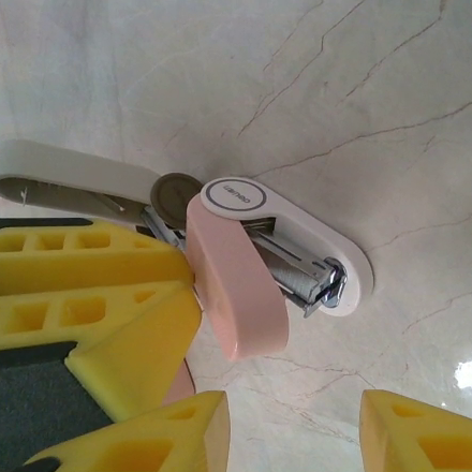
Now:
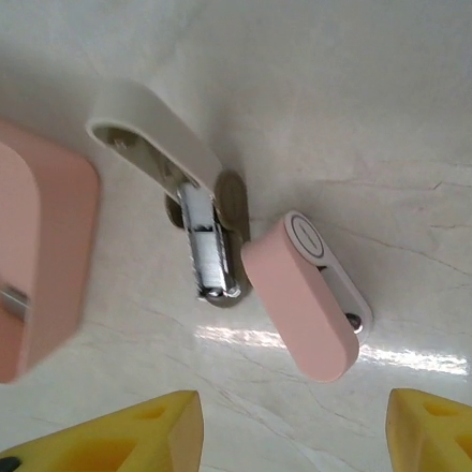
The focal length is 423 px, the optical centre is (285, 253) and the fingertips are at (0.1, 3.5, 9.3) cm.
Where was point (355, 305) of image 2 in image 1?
[325, 246]
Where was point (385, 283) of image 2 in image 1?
[351, 201]
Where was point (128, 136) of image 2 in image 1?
[28, 183]
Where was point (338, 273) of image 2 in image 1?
[291, 217]
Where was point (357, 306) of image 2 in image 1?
[328, 247]
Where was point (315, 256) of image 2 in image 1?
[243, 210]
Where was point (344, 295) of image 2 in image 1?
[309, 240]
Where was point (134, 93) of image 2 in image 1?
[9, 146]
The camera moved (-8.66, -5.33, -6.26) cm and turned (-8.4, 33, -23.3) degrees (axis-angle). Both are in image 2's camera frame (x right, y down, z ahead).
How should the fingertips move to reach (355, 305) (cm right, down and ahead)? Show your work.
In image 1: (325, 246)
Lens distortion: small
Without the rotation = (325, 246) rotated by (8.4, -33, 23.3) degrees = (84, 143)
Parallax in x = 84 - 355 = -271 px
Pixels from centre = 84 - 285 = -201 px
Depth = (focal length * move right - pixels from centre * move ahead) / parallax = (423 * (-8.66) - (-201) * (-6.26)) / (-271) = (-3663.18 - 1258.26) / (-271) = -4921.44 / (-271) = 18.2 cm
Right of the camera = (x - centre x) * depth / focal length = (355 - 285) * 18.2 / 423 = 3.0 cm
Down from the camera = (y - centre y) * depth / focal length = (305 - 253) * 18.2 / 423 = 2.2 cm
Offset = (right, down, depth) - fingertips = (3.0, 2.2, 18.2) - (0.1, 3.5, 9.3) = (2.9, -1.3, 8.9) cm
Would the fingertips close on that exact spot? no
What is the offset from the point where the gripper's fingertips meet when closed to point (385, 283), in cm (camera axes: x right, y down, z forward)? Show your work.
In image 1: (351, 201)
Lens distortion: small
Without the rotation = (351, 201) rotated by (8.4, -33, 23.3) degrees = (133, 111)
Parallax in x = 133 - 385 = -252 px
Pixels from centre = 133 - 285 = -152 px
Depth = (focal length * move right - pixels from centre * move ahead) / parallax = (423 * (-8.66) - (-152) * (-6.26)) / (-252) = (-3663.18 - 951.52) / (-252) = -4614.7 / (-252) = 18.3 cm
Right of the camera = (x - centre x) * depth / focal length = (385 - 285) * 18.3 / 423 = 4.3 cm
Down from the camera = (y - centre y) * depth / focal length = (283 - 253) * 18.3 / 423 = 1.3 cm
Offset = (right, down, depth) - fingertips = (4.3, 1.3, 18.3) - (0.1, 3.5, 9.3) = (4.2, -2.2, 9.0) cm
Would the fingertips close on that exact spot? no
